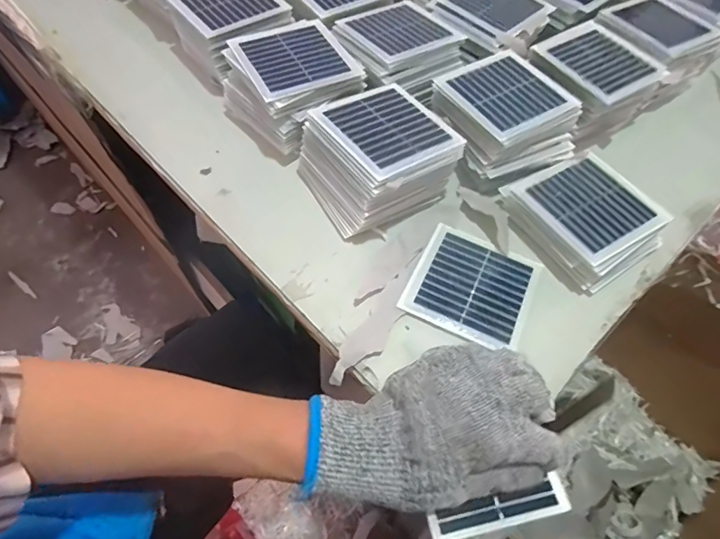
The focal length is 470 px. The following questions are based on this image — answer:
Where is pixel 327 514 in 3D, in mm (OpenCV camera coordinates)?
(-60, 456, 869)

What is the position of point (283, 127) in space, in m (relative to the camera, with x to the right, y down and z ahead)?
(-0.067, -0.125, 0.413)

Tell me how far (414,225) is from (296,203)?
107 mm

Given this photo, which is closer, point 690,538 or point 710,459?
point 690,538

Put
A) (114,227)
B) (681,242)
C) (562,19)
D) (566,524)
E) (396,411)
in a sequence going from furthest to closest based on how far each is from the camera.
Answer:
(114,227)
(566,524)
(562,19)
(681,242)
(396,411)

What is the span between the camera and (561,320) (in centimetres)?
37.2

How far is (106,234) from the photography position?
52.26 inches

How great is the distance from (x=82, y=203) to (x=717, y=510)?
1695 mm

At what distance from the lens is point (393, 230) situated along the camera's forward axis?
1.341ft

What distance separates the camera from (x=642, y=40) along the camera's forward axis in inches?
19.17

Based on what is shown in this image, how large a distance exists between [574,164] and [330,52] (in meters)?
0.245

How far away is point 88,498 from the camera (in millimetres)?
338

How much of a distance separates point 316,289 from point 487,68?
26.5 cm

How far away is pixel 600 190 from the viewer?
1.316 ft

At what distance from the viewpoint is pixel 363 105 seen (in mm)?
401

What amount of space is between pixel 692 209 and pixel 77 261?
1385mm

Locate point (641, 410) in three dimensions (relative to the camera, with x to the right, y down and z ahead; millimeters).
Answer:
(617, 310, 1028)

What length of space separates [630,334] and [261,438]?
1056mm

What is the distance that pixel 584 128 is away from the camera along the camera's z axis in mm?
463

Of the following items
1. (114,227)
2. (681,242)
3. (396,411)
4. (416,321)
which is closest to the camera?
(396,411)

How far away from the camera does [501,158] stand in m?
0.407

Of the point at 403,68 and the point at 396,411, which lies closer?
the point at 396,411
